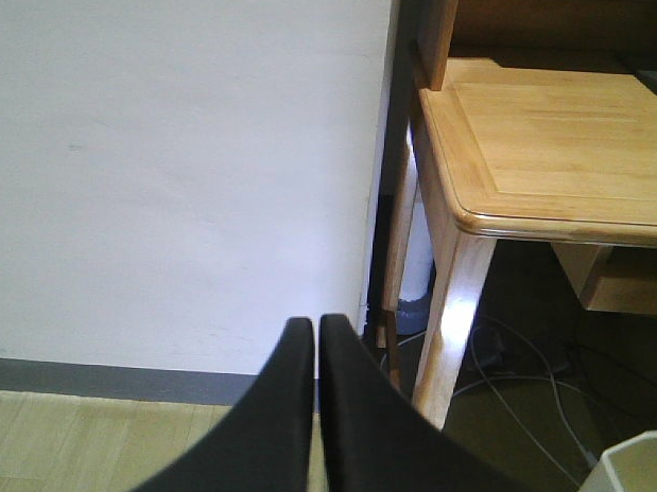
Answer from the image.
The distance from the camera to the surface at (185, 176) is 81.7 centimeters.
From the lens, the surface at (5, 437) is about 109.4 centimeters away.
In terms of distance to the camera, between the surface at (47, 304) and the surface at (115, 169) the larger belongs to the surface at (47, 304).
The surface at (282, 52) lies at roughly 69.0 centimeters from the camera.
